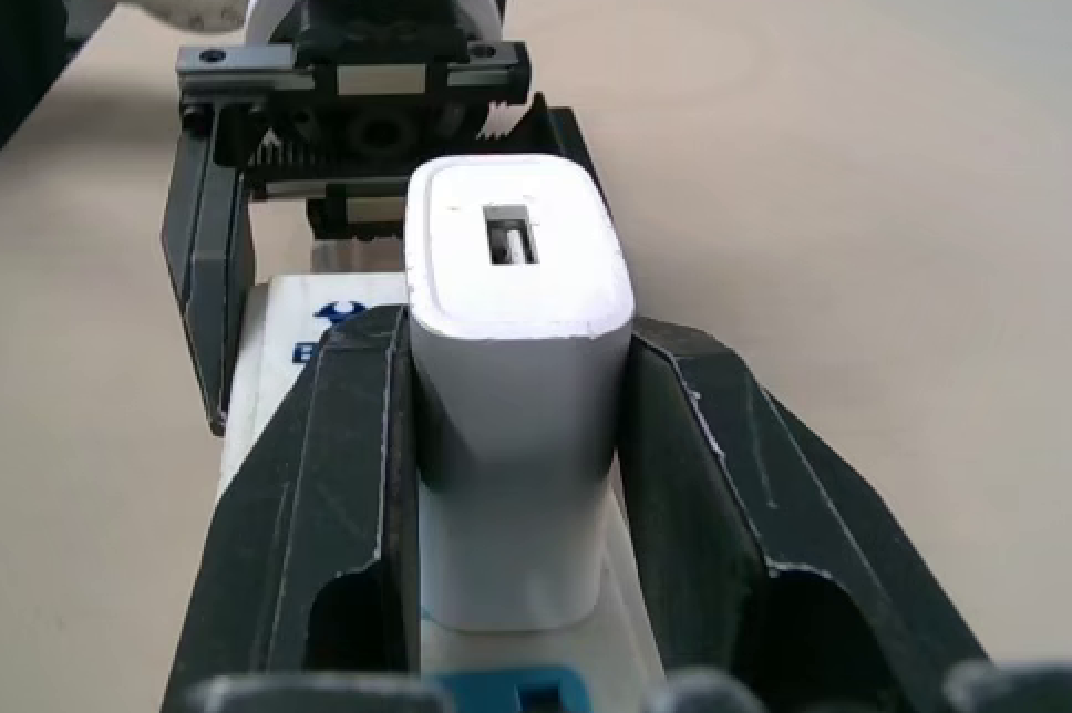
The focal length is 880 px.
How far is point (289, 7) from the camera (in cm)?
19.6
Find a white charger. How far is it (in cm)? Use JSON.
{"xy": [519, 277], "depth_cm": 8.9}
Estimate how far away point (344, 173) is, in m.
0.188
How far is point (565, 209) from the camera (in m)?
0.098
